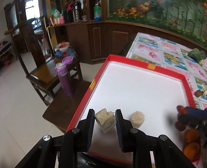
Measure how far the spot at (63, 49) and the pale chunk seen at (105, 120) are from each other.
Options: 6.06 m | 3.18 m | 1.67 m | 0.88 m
1.67 m
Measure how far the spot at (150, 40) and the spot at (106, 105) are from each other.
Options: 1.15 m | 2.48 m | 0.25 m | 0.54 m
0.54 m
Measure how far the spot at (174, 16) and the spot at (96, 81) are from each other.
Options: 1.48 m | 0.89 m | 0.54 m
1.48 m
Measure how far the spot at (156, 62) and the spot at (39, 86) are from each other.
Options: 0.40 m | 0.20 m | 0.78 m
0.78 m
